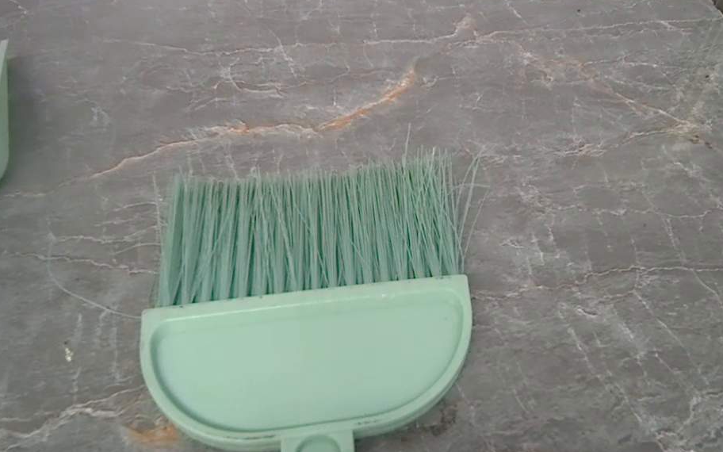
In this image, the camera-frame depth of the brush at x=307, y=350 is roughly 20 centimeters.
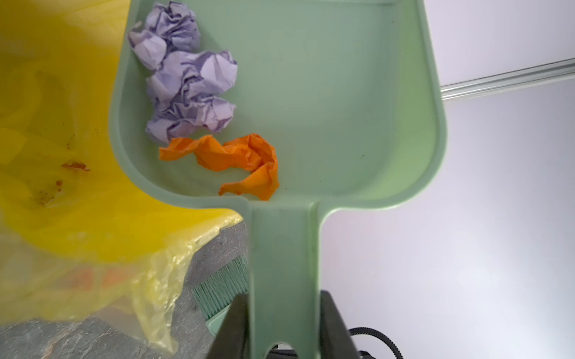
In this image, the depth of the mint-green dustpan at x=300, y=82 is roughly 13 centimeters.
